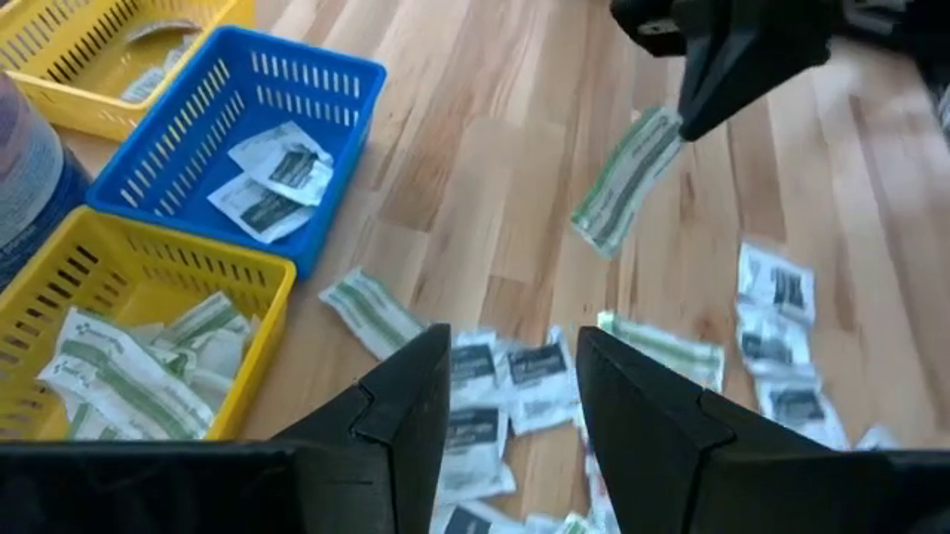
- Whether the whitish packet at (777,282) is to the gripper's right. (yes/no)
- yes
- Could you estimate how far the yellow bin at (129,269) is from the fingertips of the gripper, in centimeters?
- That's about 25.5 centimeters.
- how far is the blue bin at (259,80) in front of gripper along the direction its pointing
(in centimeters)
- 26.0 centimeters forward.
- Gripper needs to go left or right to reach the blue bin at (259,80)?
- Left!
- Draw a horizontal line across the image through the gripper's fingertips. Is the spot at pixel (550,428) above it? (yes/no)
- No.
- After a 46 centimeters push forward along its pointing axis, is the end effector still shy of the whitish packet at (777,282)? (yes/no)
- no
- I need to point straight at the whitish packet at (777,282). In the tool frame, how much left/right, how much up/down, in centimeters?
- Move the gripper 20.5 centimeters right and 7.1 centimeters down.
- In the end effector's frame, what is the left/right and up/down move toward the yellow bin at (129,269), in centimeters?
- The alignment correction needed for the yellow bin at (129,269) in the gripper's frame is 20.4 centimeters left and 3.4 centimeters down.
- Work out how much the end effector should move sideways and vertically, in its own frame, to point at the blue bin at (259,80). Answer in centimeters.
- To center the blue bin at (259,80) on the tool axis, the gripper moves 16.4 centimeters left and 6.6 centimeters up.
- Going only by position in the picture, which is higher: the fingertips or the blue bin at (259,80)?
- In the picture, the blue bin at (259,80) appears higher than the fingertips.
